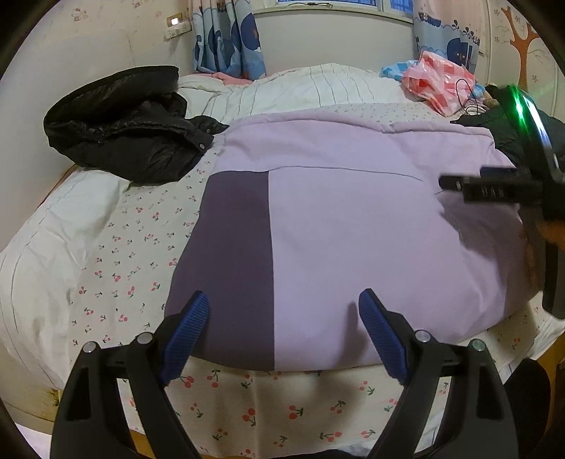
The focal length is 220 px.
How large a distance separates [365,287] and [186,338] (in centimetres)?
11.0

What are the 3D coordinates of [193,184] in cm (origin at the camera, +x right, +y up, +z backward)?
(-17.4, 10.2, -39.0)

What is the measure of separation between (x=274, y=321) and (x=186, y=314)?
0.172 feet

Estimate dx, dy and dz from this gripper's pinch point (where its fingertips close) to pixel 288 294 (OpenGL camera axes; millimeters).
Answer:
(4, -2, -2)

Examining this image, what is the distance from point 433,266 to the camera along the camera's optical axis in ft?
0.445

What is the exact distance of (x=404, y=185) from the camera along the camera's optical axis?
19.2 cm

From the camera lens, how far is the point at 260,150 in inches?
9.77

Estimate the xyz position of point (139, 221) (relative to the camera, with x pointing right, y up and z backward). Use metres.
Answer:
(-0.265, 0.028, -0.336)

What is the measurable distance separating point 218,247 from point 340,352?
11.2 cm

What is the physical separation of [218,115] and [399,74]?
79.2 centimetres

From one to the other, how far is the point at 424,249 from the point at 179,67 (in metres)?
1.217

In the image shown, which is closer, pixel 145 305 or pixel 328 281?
pixel 328 281

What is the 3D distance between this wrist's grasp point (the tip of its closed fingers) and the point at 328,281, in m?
0.031

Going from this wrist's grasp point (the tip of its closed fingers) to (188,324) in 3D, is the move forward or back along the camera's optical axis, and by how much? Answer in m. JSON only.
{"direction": "back", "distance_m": 0.043}

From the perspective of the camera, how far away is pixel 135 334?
18.9cm

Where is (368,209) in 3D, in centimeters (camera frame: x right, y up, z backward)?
(7.2, 2.2, -17.2)

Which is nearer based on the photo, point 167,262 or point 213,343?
point 213,343

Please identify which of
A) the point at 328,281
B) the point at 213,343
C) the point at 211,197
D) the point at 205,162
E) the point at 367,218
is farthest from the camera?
the point at 205,162

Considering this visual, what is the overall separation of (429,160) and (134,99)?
70.2 cm

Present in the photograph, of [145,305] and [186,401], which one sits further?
[145,305]

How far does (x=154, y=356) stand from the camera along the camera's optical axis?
62mm

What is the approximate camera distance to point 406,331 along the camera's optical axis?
0.073 m

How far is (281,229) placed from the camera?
162 millimetres

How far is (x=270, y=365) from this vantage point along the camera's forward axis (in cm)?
11.5

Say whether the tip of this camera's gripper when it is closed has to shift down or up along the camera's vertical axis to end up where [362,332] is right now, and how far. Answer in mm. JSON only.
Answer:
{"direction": "down", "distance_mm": 24}

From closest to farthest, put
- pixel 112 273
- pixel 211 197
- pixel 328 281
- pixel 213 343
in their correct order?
1. pixel 213 343
2. pixel 328 281
3. pixel 211 197
4. pixel 112 273

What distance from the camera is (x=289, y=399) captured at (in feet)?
0.473
